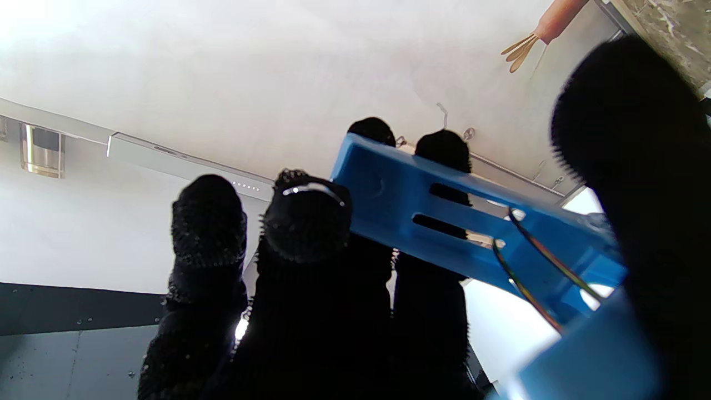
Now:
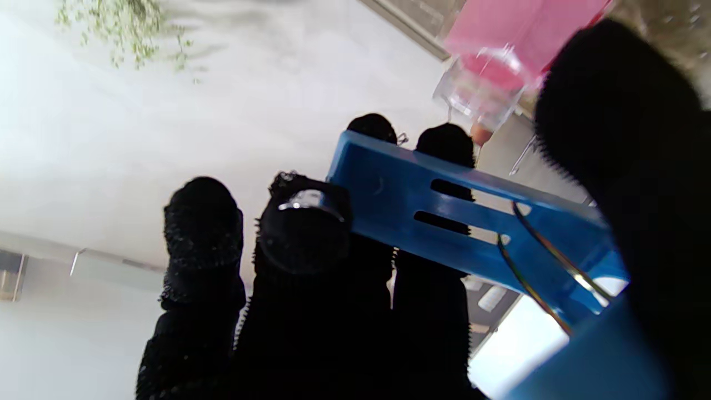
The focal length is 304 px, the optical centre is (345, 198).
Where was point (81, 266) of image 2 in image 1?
[115, 149]
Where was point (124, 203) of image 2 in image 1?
[150, 84]
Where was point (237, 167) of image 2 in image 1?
[265, 51]
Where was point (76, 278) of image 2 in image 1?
[113, 159]
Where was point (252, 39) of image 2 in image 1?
out of view
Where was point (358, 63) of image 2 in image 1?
out of view
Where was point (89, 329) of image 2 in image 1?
[131, 209]
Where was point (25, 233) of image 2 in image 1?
[58, 110]
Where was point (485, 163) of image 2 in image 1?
[546, 67]
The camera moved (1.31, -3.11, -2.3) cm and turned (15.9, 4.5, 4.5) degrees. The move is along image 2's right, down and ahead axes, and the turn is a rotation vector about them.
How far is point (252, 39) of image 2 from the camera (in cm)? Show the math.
Same point in image 1: out of view, so can't triangulate
Depth ≈ 50.8 cm
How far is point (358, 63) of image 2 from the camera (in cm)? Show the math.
Same point in image 1: out of view, so can't triangulate
Depth ≈ 57.7 cm
